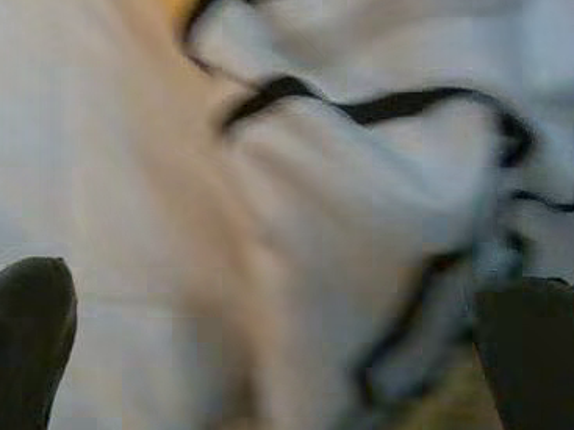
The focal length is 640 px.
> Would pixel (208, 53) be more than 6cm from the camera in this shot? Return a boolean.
true
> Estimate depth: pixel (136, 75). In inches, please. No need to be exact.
Depth: 6in.
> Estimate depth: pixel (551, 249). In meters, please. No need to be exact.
Approximately 0.19m.
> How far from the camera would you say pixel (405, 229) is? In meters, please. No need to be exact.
Maybe 0.14m.
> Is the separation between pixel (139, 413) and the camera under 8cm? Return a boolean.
false
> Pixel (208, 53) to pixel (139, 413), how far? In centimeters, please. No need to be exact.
My estimate is 9cm.
